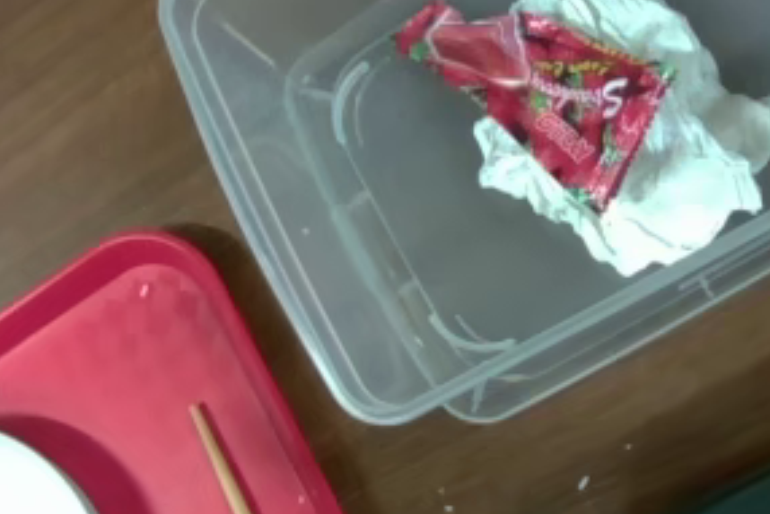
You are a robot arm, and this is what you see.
1. Which side of centre would the red wrapper appear on in a copy of this photo wrongly mirrored left-to-right once, left or right?
left
2. If the image is split into two equal columns numbered 0 and 1 from the right, which holds the red wrapper, column 0 or column 1?
column 0
3. To slide the crumpled napkin located at (687, 181) toward the centre of the photo, which side of it should you push on, right or left?
right
